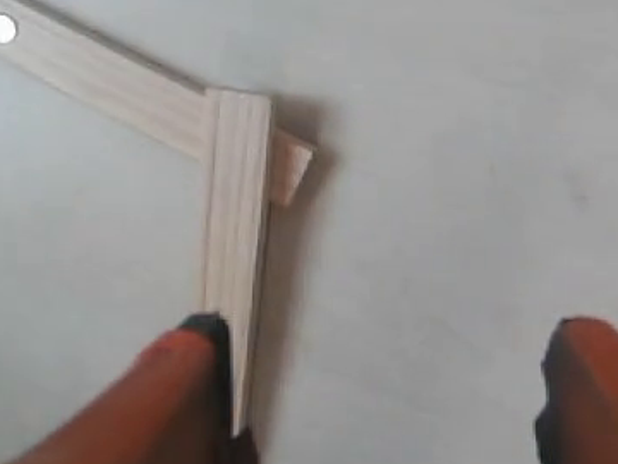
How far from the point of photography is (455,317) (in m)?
0.227

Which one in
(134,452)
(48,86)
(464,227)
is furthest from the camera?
(48,86)

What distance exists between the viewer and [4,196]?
0.840 feet

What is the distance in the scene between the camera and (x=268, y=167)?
8.95 inches

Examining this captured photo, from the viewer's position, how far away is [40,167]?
9.89 inches

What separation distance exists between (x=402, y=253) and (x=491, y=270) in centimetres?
2.4

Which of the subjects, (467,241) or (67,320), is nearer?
(467,241)

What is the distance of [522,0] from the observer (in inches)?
8.17

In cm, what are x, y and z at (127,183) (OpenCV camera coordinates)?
(-5.1, -1.4, 24.5)

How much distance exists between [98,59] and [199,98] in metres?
0.031

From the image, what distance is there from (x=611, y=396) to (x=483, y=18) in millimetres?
140

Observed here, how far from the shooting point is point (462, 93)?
0.708 ft

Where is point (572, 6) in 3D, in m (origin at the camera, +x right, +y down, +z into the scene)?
(0.066, -0.057, 0.205)

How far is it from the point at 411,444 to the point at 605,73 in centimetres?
11.3

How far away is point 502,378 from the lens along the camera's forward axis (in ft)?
0.744

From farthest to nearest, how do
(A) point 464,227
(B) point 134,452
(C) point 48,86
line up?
(C) point 48,86
(A) point 464,227
(B) point 134,452

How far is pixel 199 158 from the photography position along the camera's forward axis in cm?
23.2

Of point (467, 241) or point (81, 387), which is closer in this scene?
point (467, 241)

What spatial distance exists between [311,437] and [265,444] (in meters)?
0.014

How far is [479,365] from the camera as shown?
22.8 cm

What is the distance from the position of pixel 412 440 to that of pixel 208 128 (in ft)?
0.333

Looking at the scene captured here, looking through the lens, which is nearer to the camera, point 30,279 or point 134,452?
point 134,452

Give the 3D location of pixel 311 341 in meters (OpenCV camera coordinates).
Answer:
(0.001, 0.030, 0.239)
